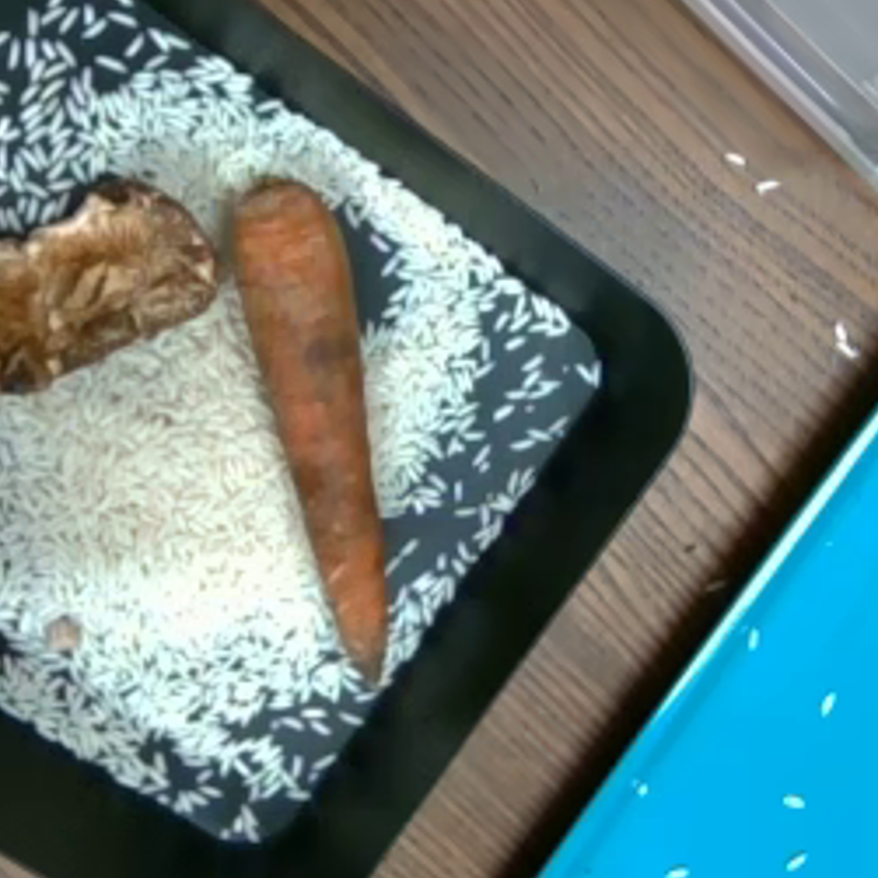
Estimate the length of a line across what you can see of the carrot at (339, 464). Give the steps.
Real size: about 11.6 cm
Edge pixels: (269, 179), (384, 641)
Apparent size = sqrt((384 - 269)^2 + (641 - 179)^2) = 476 px
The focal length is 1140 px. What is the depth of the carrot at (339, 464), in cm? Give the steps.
Distance from the camera = focal length * real size / apparent size = 1140 * 11.6 / 476 = 27.8 cm
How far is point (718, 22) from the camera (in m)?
0.299
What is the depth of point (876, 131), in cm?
30.5
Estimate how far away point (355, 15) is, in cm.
28.9
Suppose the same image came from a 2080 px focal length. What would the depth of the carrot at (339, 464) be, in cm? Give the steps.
Distance from the camera = focal length * real size / apparent size = 2080 * 11.6 / 476 = 50.7 cm
